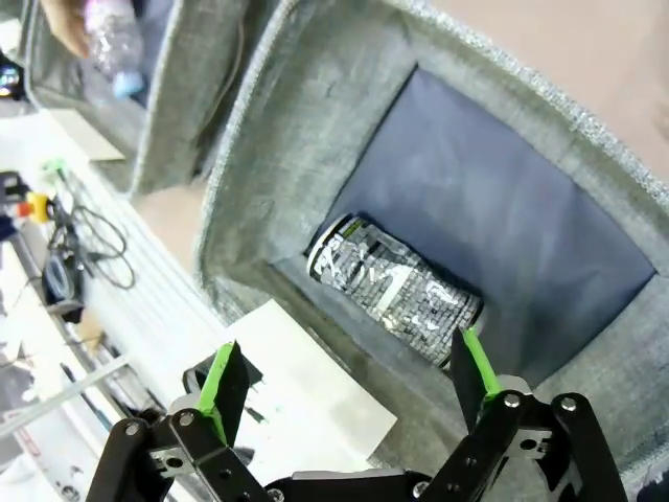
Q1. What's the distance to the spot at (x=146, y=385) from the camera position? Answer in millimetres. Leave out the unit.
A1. 770

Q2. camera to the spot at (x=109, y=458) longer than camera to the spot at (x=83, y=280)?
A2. No.

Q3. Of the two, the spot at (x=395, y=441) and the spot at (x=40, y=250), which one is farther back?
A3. spot at (x=40, y=250)

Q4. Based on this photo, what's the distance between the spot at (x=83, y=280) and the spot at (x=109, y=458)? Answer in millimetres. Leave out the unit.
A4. 881

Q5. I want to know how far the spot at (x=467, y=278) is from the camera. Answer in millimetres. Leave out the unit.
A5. 251

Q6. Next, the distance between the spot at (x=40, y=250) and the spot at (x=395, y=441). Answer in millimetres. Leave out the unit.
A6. 2223

